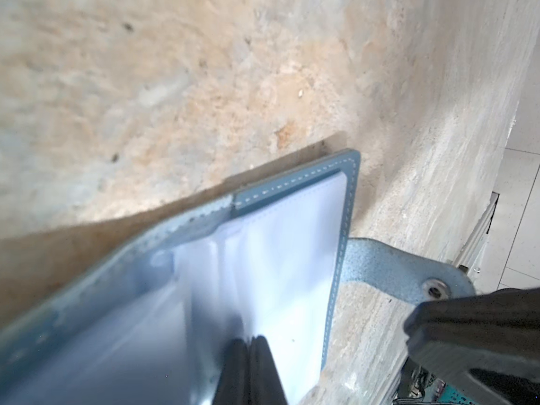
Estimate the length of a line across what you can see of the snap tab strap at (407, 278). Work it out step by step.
Physical span ~ 1.8 cm
Opposite edges: (400, 301), (415, 254)
Span in pixels = sqrt((415 - 400)**2 + (301 - 254)**2) = 49 px
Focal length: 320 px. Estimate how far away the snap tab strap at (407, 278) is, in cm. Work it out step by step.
Distance = focal length * physical span / span in pixels = 320 * 1.8 / 49 = 11.8 cm
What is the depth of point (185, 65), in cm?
6.3
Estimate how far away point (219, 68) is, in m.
0.07
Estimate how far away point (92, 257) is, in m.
0.06
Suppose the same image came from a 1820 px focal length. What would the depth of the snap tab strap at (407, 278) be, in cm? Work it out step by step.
Distance = focal length * physical span / span in pixels = 1820 * 1.8 / 49 = 66.9 cm
